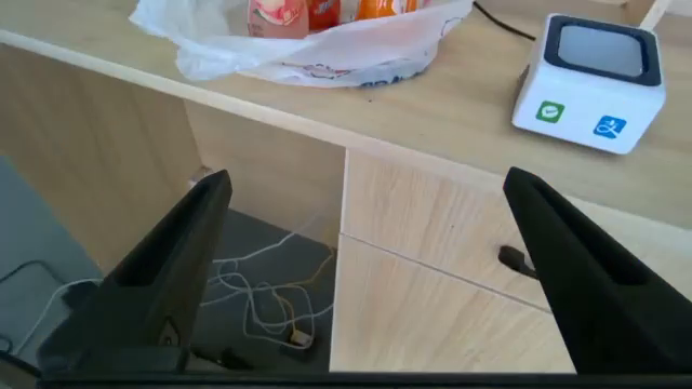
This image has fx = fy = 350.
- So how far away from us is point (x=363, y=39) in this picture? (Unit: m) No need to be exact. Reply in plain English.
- That's 0.34 metres.
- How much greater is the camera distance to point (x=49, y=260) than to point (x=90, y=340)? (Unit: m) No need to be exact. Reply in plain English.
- 1.11 metres, approximately.
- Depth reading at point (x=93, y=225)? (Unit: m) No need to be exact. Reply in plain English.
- Point (x=93, y=225) sits about 1.03 metres away.
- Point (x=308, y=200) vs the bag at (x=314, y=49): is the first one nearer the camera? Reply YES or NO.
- NO.
